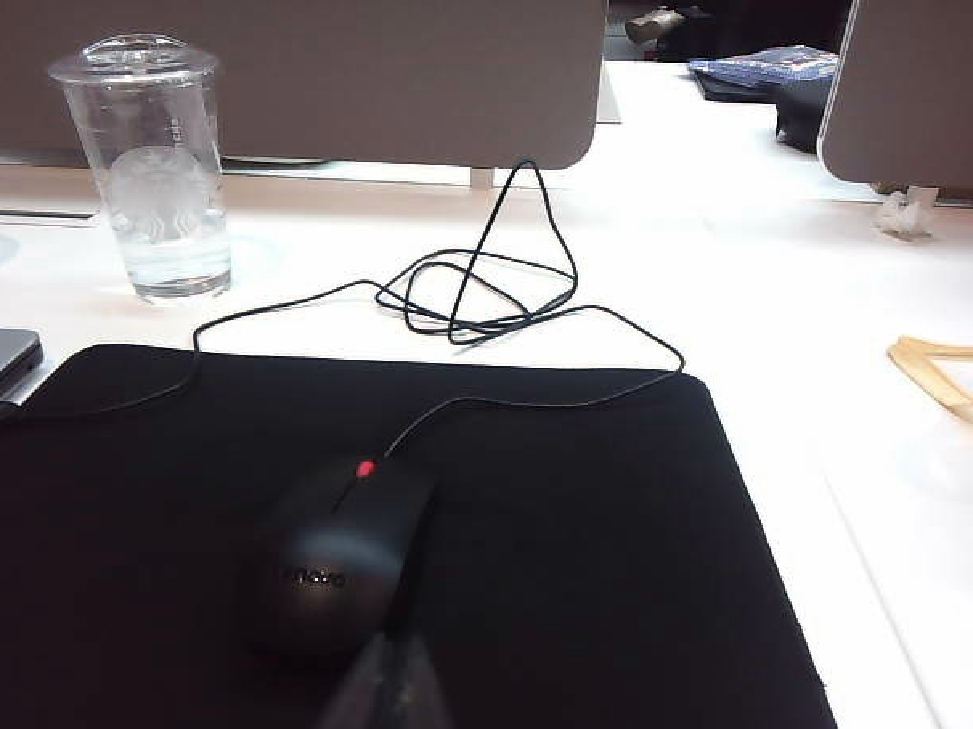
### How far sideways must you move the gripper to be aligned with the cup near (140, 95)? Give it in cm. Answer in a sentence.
With respect to the gripper tips, the lateral displacement of the cup near (140, 95) is 18.1 centimetres to the left.

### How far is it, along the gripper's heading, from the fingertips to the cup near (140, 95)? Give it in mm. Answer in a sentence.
For the fingertips to be even with the cup near (140, 95), the arm must advance 365 millimetres.

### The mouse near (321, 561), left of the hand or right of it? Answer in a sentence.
Measured against the claw, the mouse near (321, 561) lies left.

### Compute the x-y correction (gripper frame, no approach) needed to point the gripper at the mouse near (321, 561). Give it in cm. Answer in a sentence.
In the end effector's frame, pointing the fingers straight at the mouse near (321, 561) calls for a shift of 4.5 centimetres to the left and 10.5 centimetres down.

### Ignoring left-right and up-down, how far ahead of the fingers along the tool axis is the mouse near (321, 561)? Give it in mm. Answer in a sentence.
Measured along the approach axis, the fingertips are short of the mouse near (321, 561) by 122 millimetres.

